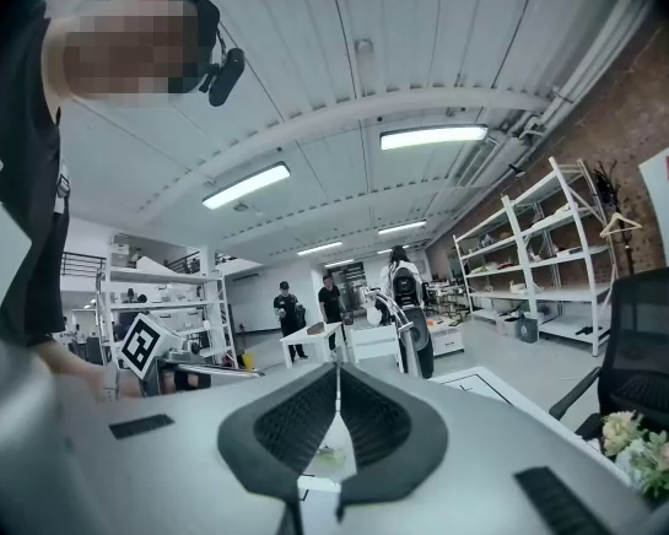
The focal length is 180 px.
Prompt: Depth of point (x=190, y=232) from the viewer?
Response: ~3245 mm.

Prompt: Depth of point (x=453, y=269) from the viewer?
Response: ~4669 mm.

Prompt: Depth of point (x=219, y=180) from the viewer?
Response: ~2187 mm.

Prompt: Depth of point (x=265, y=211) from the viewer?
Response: ~3357 mm.

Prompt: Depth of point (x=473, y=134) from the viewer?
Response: ~1488 mm.

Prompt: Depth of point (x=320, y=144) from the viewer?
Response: ~2034 mm.

